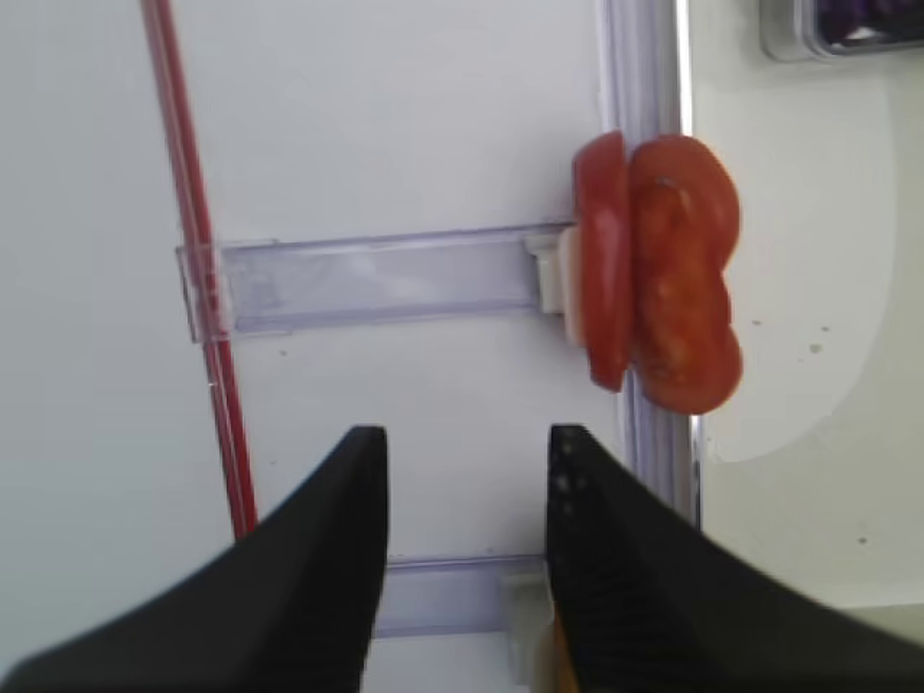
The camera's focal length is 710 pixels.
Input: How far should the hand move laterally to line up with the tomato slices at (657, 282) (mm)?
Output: Just about 63 mm to the right.
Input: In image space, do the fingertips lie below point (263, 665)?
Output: No.
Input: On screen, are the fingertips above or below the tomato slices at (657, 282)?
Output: The fingertips appear below the tomato slices at (657, 282) in the shot.
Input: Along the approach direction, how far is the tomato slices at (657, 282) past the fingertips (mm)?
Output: Something like 116 mm.
